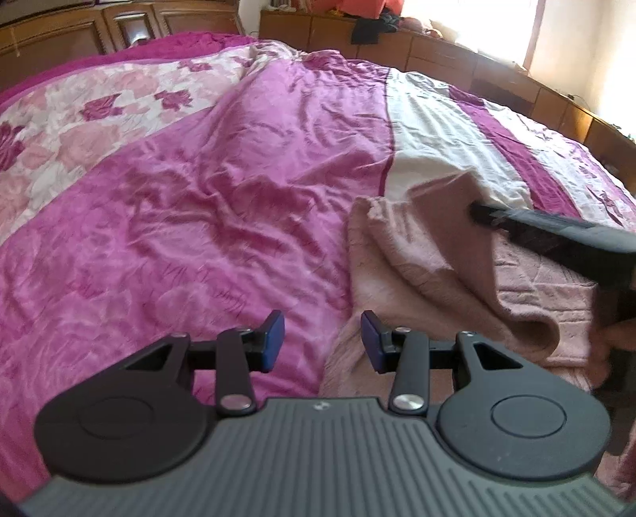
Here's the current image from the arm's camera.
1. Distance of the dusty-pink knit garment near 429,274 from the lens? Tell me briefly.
The dusty-pink knit garment near 429,274 lies at roughly 251 mm from the camera.
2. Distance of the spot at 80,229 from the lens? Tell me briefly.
The spot at 80,229 lies at roughly 237 mm from the camera.
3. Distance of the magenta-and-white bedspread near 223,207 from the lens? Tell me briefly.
The magenta-and-white bedspread near 223,207 lies at roughly 304 mm from the camera.
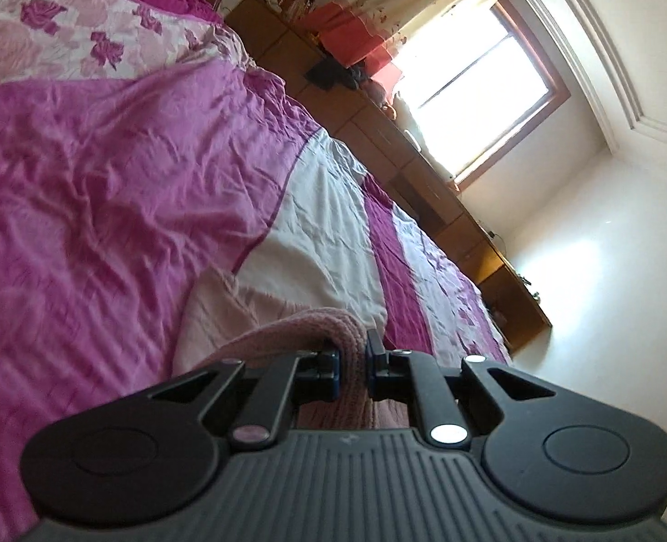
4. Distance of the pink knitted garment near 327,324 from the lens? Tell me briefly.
The pink knitted garment near 327,324 lies at roughly 126 mm from the camera.
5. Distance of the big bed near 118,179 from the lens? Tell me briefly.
The big bed near 118,179 lies at roughly 317 mm from the camera.
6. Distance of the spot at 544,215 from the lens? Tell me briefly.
The spot at 544,215 lies at roughly 2911 mm from the camera.
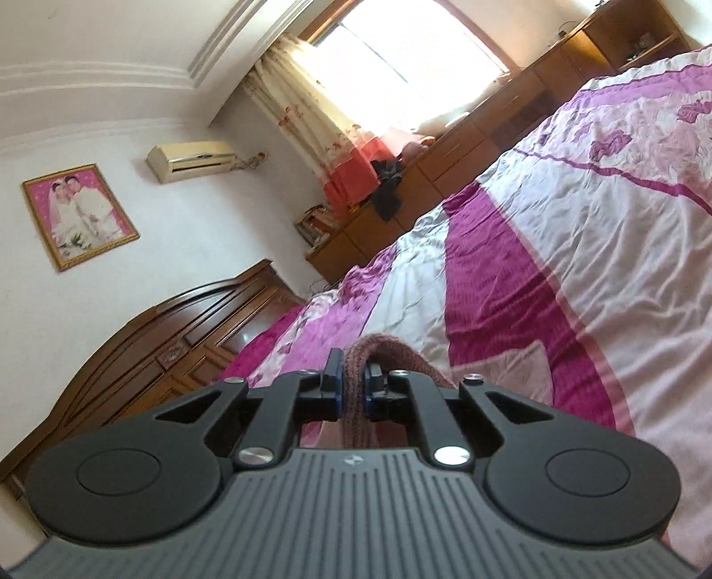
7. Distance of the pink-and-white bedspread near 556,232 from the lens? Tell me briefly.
The pink-and-white bedspread near 556,232 lies at roughly 447 mm from the camera.
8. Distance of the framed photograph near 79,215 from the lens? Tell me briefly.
The framed photograph near 79,215 lies at roughly 1327 mm from the camera.
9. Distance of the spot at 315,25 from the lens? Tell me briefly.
The spot at 315,25 lies at roughly 2360 mm from the camera.
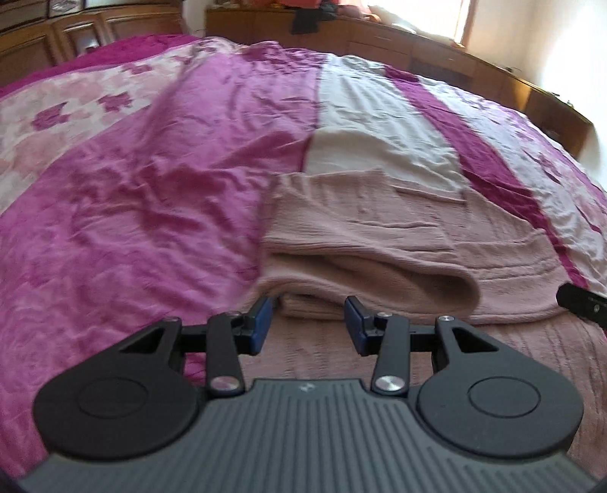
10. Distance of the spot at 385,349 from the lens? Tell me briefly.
The spot at 385,349 lies at roughly 76 mm from the camera.
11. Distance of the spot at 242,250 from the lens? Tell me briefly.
The spot at 242,250 lies at roughly 266 mm from the camera.
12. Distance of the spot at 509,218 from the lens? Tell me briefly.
The spot at 509,218 lies at roughly 378 mm from the camera.
